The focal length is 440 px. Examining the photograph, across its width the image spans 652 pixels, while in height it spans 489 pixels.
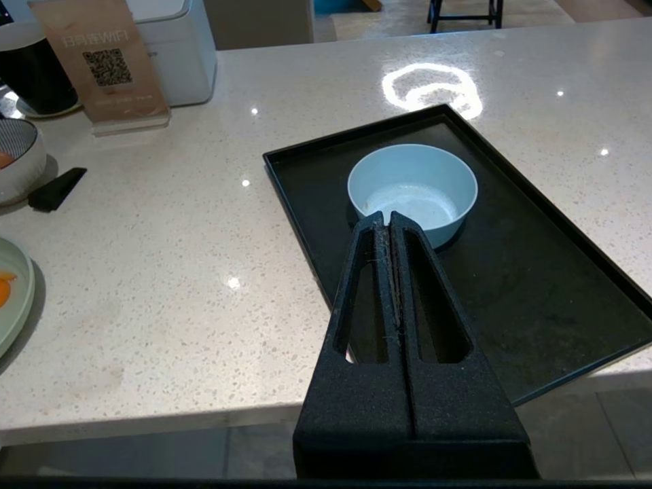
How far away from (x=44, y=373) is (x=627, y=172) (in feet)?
2.011

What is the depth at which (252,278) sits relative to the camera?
41.7 centimetres

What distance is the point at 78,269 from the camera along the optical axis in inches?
17.44

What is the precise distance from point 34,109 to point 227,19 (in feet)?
5.464

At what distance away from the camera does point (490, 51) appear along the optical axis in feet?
2.246

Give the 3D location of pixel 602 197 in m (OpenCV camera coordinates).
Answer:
(0.297, -0.051, 0.456)

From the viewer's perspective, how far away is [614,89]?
1.939 feet

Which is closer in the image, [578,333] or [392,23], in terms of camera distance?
[578,333]

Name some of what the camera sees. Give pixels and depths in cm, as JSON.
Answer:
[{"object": "black tray", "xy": [545, 285], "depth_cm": 37.6}, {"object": "QR sign", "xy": [107, 62], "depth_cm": 54.6}, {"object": "dish", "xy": [413, 190], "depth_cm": 46.7}, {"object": "dark cup", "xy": [30, 62], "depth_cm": 57.6}]

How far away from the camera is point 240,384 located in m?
0.349

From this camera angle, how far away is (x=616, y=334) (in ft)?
1.115

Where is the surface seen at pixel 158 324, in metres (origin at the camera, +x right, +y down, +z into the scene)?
(-0.146, 0.071, 0.392)

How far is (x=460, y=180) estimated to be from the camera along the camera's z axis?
0.428 m

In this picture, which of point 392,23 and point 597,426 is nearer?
point 597,426

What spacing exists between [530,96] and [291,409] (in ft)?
1.703

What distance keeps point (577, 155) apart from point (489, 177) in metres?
0.126

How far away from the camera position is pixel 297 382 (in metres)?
0.346

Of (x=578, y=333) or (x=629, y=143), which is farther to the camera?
(x=629, y=143)
